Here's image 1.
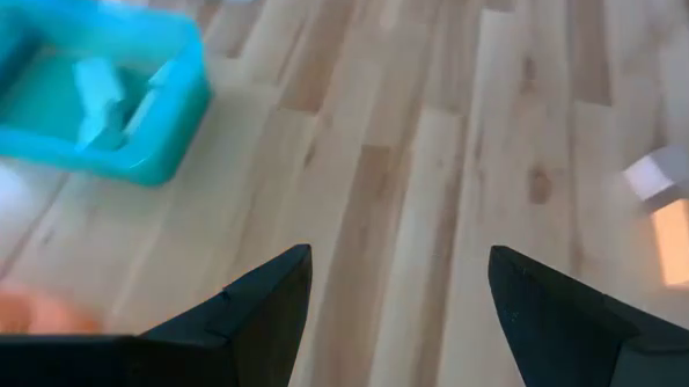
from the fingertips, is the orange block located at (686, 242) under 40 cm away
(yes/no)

Yes.

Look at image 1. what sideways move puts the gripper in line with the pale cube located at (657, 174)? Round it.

Right 21 cm.

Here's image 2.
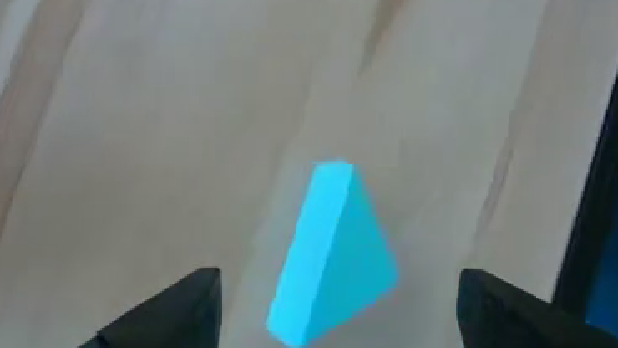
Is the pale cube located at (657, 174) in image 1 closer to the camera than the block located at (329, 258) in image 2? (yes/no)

No.

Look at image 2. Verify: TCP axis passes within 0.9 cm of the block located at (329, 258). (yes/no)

No.

